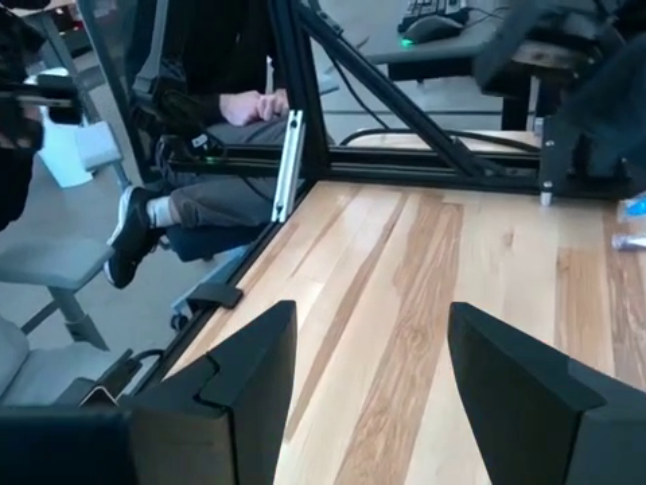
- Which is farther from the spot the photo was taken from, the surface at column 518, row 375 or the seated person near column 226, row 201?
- the seated person near column 226, row 201
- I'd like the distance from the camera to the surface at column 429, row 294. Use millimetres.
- about 420 mm
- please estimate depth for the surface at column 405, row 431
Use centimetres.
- about 31.5 cm
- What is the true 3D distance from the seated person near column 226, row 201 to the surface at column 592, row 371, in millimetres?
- about 1096 mm
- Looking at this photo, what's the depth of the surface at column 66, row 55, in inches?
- about 105.7 in
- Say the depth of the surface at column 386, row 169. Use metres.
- about 0.595 m
